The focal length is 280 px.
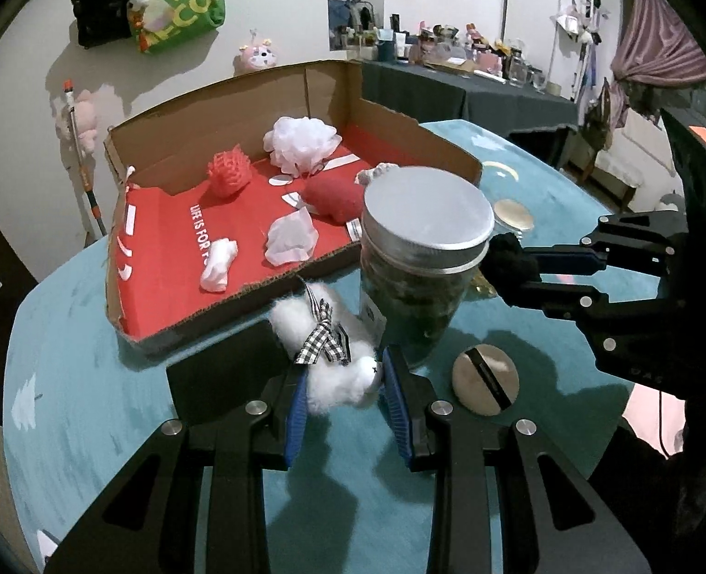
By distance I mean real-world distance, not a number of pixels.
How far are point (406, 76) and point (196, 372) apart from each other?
42.38 inches

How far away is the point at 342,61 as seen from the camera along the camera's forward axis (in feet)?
1.054

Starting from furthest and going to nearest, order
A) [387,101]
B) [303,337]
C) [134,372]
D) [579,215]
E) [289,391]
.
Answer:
[387,101]
[579,215]
[134,372]
[303,337]
[289,391]

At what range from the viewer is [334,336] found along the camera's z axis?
0.363ft

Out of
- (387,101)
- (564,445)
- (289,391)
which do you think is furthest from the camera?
(387,101)

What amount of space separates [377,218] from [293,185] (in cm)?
26.6

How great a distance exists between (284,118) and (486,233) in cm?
32.4

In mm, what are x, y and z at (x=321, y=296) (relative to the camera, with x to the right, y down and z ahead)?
(-14, 5, 129)

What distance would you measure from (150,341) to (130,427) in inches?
3.11

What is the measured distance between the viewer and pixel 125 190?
24.2cm

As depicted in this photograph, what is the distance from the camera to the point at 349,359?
0.351 feet

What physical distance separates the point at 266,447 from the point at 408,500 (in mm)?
129

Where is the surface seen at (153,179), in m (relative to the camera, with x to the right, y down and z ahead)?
(-0.273, -0.147, 0.298)

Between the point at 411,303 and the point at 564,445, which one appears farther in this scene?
the point at 564,445

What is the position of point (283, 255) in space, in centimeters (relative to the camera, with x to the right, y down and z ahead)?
(-6.1, -2.8, 24.4)

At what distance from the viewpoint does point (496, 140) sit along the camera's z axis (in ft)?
1.508

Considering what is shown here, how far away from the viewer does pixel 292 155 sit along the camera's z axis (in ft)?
1.045

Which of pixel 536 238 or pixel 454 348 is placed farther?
pixel 536 238

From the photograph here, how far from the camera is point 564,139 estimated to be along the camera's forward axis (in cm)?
121.9

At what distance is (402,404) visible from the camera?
8.2 centimetres

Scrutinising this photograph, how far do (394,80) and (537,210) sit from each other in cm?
86.3

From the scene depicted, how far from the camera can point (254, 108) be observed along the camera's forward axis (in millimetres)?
317

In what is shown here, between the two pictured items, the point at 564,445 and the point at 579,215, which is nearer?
the point at 564,445
